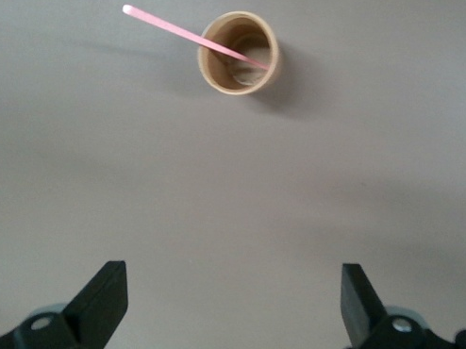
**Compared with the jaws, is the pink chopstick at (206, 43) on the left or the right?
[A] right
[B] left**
B

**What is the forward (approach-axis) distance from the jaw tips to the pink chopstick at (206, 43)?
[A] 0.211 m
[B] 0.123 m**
A

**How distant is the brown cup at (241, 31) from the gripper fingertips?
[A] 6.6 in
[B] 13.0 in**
B

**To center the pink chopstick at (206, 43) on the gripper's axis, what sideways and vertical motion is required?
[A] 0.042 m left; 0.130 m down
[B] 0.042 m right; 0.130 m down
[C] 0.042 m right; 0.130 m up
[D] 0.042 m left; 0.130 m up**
D

